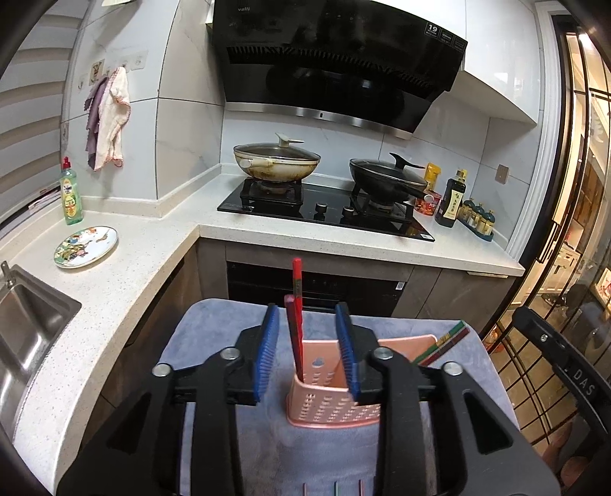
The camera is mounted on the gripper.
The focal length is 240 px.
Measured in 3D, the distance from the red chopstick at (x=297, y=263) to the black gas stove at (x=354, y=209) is 0.721 m.
